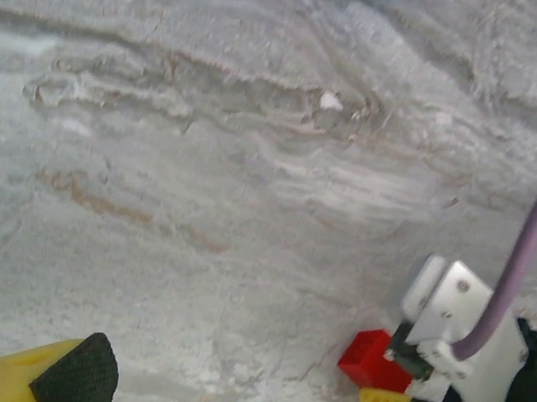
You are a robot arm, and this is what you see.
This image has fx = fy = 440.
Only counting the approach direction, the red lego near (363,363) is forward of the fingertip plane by 6 in.
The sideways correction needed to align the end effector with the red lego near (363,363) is 1 in to the right.
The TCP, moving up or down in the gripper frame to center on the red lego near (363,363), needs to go 6 in down.
